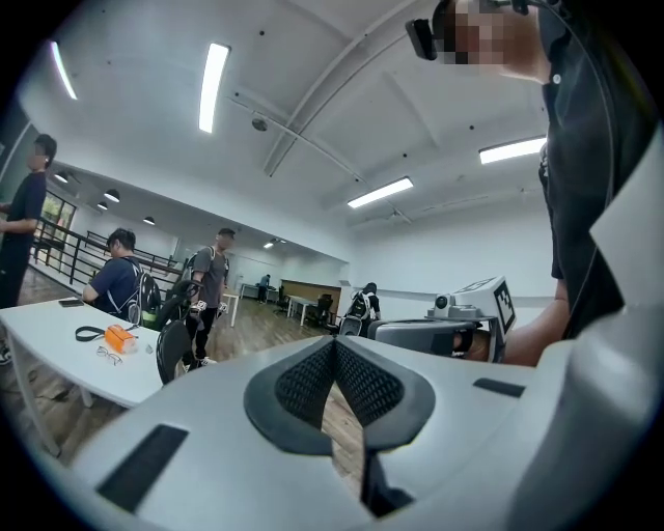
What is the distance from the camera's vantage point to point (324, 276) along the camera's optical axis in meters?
5.410

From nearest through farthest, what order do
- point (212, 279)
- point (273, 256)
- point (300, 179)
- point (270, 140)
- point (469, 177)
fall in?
1. point (212, 279)
2. point (469, 177)
3. point (270, 140)
4. point (300, 179)
5. point (273, 256)

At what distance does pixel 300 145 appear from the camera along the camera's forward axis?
225.0 cm

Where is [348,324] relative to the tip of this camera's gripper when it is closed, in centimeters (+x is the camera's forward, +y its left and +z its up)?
(222.6, -23.5, -94.9)

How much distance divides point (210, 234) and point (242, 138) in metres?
4.366

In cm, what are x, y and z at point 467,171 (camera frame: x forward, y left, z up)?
(182.4, -215.7, 142.5)

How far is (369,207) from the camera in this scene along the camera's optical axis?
3.583 m

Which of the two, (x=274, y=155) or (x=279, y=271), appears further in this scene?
(x=279, y=271)

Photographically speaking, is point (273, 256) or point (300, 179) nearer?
point (300, 179)

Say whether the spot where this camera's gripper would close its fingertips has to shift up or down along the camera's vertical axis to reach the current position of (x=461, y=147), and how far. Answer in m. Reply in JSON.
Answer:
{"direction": "up", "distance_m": 1.655}

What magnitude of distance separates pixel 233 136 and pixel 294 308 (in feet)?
18.902

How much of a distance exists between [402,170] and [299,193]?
7.603ft

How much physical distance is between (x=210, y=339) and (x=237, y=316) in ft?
6.128

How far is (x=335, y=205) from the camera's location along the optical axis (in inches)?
142.54

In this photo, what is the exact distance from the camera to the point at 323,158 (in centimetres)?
250.0

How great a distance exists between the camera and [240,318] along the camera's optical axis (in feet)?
12.174

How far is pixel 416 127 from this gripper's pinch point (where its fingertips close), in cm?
263.7

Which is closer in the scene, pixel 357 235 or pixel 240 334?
pixel 240 334

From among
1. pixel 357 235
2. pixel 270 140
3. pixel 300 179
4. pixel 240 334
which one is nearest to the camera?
pixel 270 140

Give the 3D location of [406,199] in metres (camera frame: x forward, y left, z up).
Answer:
(2.920, -1.515, 1.256)

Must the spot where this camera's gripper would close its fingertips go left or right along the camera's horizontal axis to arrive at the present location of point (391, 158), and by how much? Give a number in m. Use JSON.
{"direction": "right", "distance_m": 0.964}

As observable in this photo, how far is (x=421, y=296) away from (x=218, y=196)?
4433 millimetres

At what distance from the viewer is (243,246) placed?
6.004m

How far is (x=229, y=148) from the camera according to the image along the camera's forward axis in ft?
7.987

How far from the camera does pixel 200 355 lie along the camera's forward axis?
138.0 centimetres

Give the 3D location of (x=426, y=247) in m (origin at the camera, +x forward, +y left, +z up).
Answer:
(2.956, -1.967, 0.274)

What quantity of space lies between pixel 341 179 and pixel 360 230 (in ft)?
6.046
